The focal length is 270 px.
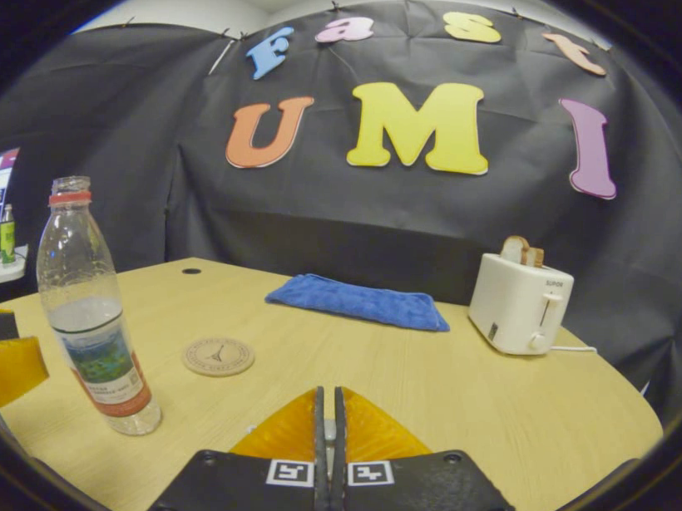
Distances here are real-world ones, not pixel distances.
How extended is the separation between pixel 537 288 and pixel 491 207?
0.930 ft

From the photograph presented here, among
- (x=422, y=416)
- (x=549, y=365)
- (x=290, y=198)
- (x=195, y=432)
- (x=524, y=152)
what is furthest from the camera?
(x=290, y=198)

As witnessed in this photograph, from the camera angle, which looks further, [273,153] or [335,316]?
[273,153]

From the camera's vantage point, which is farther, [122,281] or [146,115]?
[146,115]

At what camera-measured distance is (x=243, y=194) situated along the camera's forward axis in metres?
0.792

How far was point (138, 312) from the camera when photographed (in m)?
0.363

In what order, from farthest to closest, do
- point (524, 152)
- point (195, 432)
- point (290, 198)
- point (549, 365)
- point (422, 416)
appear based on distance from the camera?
1. point (290, 198)
2. point (524, 152)
3. point (549, 365)
4. point (422, 416)
5. point (195, 432)

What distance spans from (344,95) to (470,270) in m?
0.681

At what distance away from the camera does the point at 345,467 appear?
5.9 cm

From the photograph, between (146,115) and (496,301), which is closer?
(496,301)

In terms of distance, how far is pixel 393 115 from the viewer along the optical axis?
0.621 m

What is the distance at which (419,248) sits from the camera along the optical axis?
2.031ft

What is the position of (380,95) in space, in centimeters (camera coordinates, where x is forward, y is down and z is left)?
(62.9, -53.2, -11.7)

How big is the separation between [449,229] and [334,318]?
0.352 m

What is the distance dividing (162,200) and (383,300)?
3.234 feet

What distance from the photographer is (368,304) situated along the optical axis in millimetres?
512

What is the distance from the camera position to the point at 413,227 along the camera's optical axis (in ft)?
2.027

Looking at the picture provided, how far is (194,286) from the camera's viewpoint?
55.9 centimetres

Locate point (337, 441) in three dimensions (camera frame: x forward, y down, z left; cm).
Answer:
(7.9, 8.2, 0.1)

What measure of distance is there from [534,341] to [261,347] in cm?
42.3

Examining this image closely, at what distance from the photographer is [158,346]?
0.914 ft

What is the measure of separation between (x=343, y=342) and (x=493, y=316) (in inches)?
10.69

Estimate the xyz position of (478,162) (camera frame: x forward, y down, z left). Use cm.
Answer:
(53.6, -25.8, -32.8)
